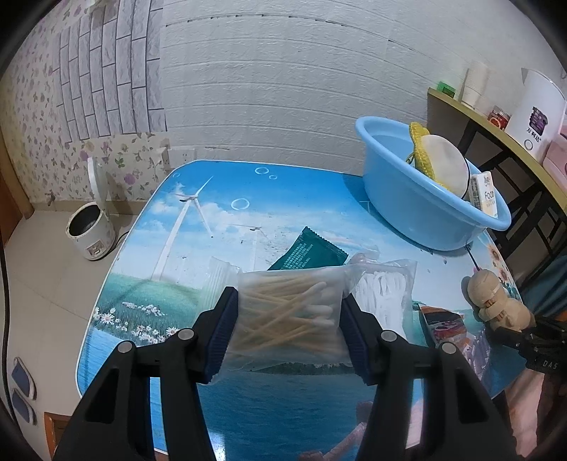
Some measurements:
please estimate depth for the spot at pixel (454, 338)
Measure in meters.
0.125
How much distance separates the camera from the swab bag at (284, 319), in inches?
4.2
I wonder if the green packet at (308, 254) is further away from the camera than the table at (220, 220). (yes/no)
No
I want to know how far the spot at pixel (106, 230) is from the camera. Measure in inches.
28.6
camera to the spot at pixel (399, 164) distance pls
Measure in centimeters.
17.0
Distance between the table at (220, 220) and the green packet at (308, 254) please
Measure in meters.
0.103
